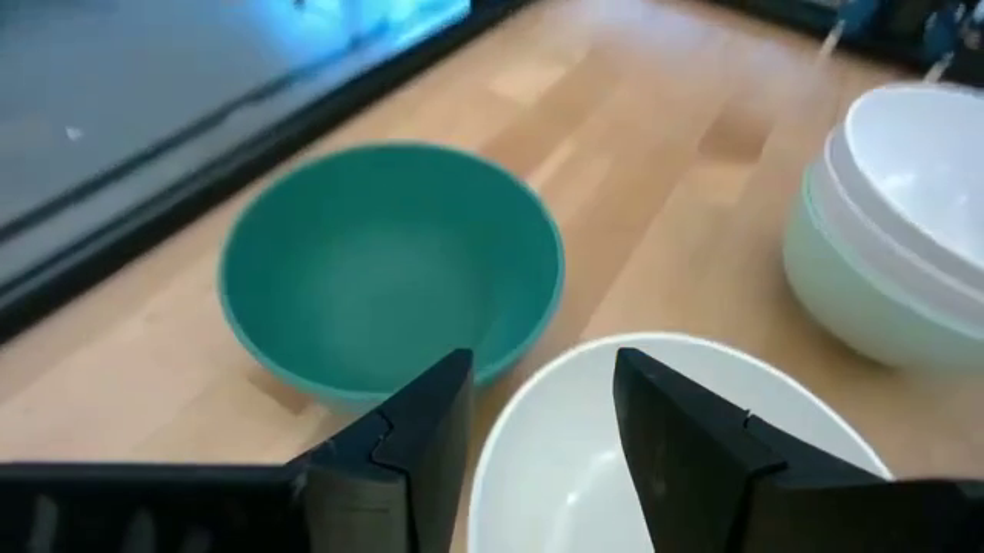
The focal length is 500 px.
[request] Moving forward 4 in along where it's aimed, does the hand stay short of the dark teal bowl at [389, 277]?
[reply] Yes.
[request] Sideways distance, fingertips to the dark teal bowl?
[reply] 2.9 in to the left.
